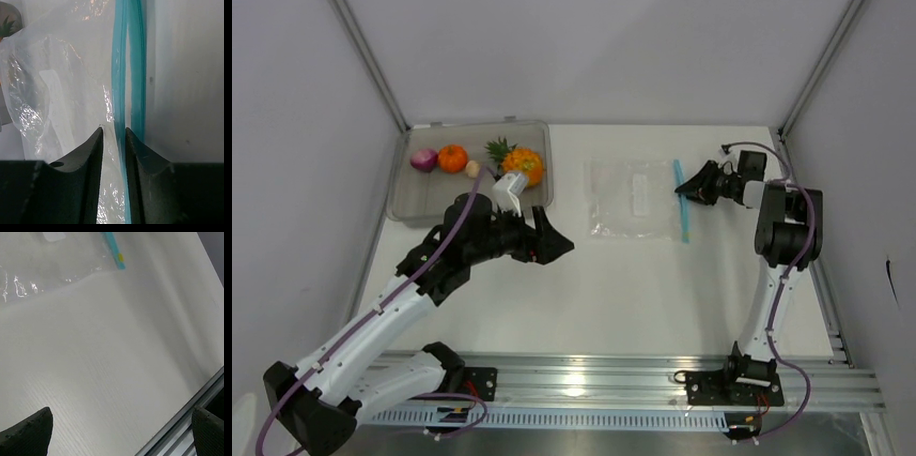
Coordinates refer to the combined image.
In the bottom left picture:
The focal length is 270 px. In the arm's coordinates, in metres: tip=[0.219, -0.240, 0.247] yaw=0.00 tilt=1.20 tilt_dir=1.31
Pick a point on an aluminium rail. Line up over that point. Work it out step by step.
Aluminium rail: pixel (176, 453)
Where the gripper would land: (18, 427)
Gap right in the picture ≈ 0.285 m
Gap up in the picture ≈ -0.040 m
Picture right, in the arm's axes = (cos(yaw), sin(yaw)) = (cos(0.00), sin(0.00)) = (1.000, 0.000)
Picture up, in the arm's axes = (-sin(yaw), cos(yaw)) = (0.000, 1.000)
Move = gap right · picture right + gap up · picture up = 0.285 · (1.000, 0.000) + (-0.040) · (0.000, 1.000) = (0.285, -0.040) m
Target = tip + move = (0.219, -0.240) + (0.285, -0.040) = (0.504, -0.280) m
Distance to move = √(0.285² + (-0.040)²) = 0.288 m
Lined up before the move (within 0.02 m)? 0.288 ≥ 0.02, so no
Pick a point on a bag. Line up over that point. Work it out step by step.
Bag: pixel (33, 256)
Where the gripper would land: (18, 427)
Gap right in the picture ≈ 0.000 m
Gap up in the picture ≈ 0.250 m
Picture right, in the arm's axes = (cos(yaw), sin(yaw)) = (cos(0.00), sin(0.00)) = (1.000, 0.000)
Picture up, in the arm's axes = (-sin(yaw), cos(yaw)) = (0.000, 1.000)
Move = gap right · picture right + gap up · picture up = 0.000 · (1.000, 0.000) + 0.250 · (0.000, 1.000) = (0.000, 0.250) m
Target = tip + move = (0.219, -0.240) + (0.000, 0.250) = (0.219, 0.010) m
Distance to move = √(0.000² + 0.250²) = 0.250 m
Lined up before the move (within 0.02 m)? 0.250 ≥ 0.02, so no
